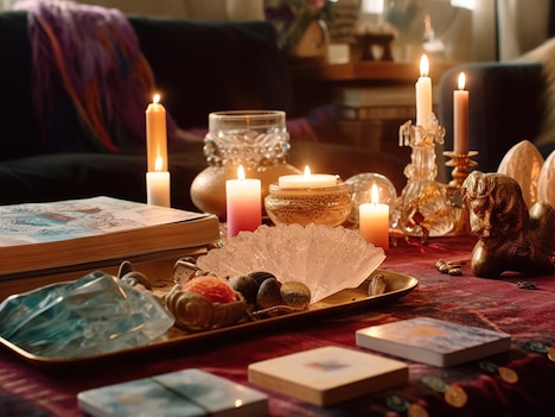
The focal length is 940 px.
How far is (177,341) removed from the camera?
0.71 meters

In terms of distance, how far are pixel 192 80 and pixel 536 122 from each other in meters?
1.00

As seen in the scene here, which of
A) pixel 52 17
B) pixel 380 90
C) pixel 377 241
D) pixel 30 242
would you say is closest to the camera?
pixel 30 242

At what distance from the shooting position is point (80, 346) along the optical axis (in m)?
0.70

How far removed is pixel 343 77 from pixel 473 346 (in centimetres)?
266

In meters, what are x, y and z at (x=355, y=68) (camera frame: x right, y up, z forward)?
(0.27, 0.49, 3.25)

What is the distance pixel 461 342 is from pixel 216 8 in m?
2.75

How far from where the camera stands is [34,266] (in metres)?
0.88

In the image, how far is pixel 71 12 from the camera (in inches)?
100

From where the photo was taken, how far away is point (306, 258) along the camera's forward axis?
91 centimetres

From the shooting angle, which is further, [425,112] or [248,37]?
[248,37]

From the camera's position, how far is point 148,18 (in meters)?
2.78

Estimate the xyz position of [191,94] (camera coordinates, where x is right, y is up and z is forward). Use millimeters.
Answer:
(-254, 337, 2788)

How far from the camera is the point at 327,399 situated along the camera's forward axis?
59 cm

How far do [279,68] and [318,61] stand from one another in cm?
47

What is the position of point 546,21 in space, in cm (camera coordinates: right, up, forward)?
(106, 74, 369)

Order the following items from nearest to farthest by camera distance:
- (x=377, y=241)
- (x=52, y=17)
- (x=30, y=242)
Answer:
1. (x=30, y=242)
2. (x=377, y=241)
3. (x=52, y=17)

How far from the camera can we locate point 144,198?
2.16 meters

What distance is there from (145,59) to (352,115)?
0.91m

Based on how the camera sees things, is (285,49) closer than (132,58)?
No

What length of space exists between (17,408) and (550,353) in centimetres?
39

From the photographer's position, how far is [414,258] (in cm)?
113

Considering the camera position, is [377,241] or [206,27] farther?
[206,27]
